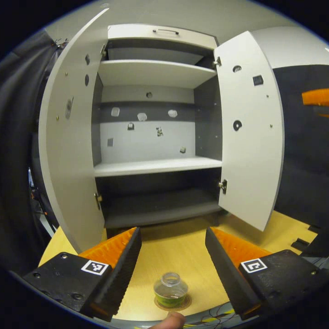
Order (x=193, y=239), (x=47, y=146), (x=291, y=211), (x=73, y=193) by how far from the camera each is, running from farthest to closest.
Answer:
(x=291, y=211)
(x=193, y=239)
(x=73, y=193)
(x=47, y=146)

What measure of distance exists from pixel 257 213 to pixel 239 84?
0.46 m

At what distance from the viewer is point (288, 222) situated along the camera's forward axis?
1.484ft

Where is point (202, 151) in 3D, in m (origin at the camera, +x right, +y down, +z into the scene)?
(0.181, -0.069, 0.684)

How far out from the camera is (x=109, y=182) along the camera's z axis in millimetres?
647

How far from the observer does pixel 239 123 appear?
1.307 ft

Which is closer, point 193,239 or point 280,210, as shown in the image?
point 193,239

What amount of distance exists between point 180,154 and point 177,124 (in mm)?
184

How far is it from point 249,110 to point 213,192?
0.40 metres

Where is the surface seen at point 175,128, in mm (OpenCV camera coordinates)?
(56, -205, 722)

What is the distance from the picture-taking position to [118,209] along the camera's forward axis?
1.795ft

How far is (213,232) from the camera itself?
0.414 ft

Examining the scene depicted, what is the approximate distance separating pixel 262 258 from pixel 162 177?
667 mm

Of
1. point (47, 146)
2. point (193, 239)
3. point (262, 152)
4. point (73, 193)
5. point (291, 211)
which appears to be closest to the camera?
point (47, 146)

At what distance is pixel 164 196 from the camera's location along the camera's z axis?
657 millimetres

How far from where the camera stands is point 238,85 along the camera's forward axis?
0.36 meters

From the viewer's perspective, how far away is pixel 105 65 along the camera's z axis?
0.37 m

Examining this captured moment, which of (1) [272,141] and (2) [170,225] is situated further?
(2) [170,225]

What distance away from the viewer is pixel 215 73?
0.47m

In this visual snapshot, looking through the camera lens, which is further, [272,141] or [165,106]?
[165,106]

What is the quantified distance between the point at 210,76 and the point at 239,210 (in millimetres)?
615

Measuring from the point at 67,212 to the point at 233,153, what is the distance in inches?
19.11

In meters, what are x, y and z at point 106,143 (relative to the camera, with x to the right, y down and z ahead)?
(-0.268, -0.112, 0.633)
